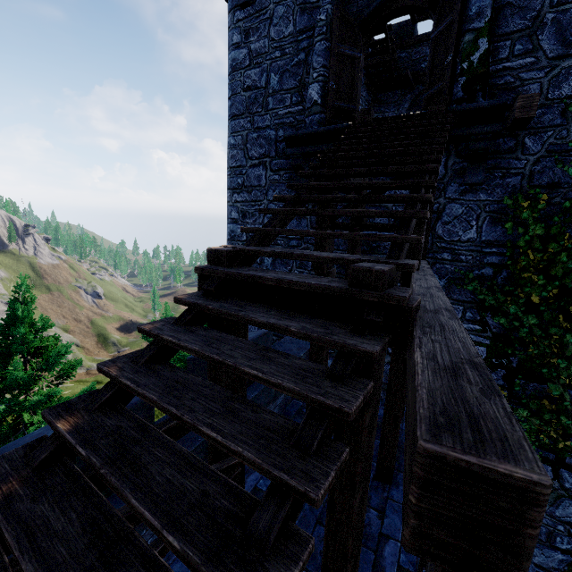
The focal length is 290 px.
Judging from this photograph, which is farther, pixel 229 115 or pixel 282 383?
pixel 229 115

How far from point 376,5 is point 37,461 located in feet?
31.2

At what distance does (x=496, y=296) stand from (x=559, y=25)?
4659mm

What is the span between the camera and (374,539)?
400 cm

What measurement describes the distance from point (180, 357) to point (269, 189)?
1263cm

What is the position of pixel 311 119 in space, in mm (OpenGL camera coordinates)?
(640, 4187, -7184)

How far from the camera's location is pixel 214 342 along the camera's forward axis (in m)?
2.04

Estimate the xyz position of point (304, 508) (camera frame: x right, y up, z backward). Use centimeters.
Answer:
(28, -341, -439)

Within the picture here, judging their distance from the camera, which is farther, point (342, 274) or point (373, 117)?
point (342, 274)

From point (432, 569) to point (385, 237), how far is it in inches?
112

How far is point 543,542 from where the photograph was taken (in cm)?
595

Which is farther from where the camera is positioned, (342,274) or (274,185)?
(274,185)

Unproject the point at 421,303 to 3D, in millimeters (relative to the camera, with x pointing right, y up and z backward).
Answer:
(1062, -137, -2244)

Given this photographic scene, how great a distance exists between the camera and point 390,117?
5.82 metres

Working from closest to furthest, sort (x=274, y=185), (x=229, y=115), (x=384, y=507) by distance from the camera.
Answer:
(x=384, y=507), (x=274, y=185), (x=229, y=115)

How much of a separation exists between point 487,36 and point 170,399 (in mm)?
7597

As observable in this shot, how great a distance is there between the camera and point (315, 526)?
4141mm

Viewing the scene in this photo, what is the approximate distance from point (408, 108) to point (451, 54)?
894cm

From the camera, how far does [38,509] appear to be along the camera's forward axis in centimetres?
139

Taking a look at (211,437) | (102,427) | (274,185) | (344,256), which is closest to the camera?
(211,437)

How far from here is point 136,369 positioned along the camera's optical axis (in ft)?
6.63

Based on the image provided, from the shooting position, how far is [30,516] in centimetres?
136

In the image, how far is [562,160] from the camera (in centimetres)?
499
